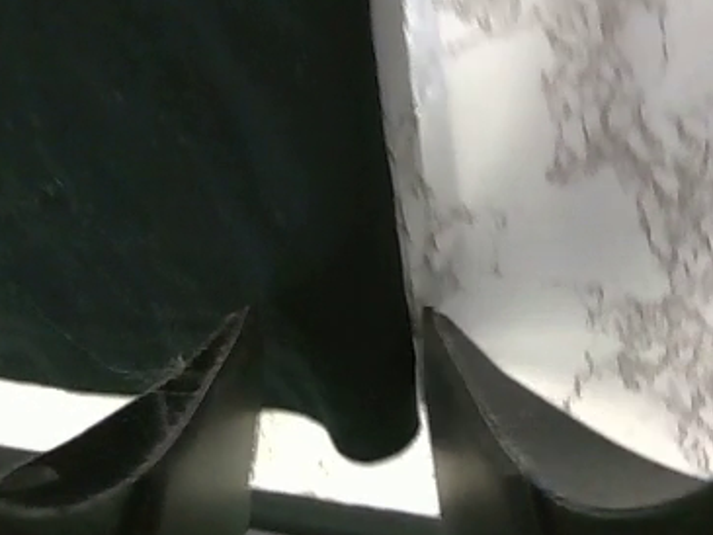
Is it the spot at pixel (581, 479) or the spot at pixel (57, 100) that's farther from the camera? The spot at pixel (57, 100).
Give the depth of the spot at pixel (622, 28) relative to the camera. 0.116 meters.
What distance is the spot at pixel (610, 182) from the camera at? 0.127 meters.
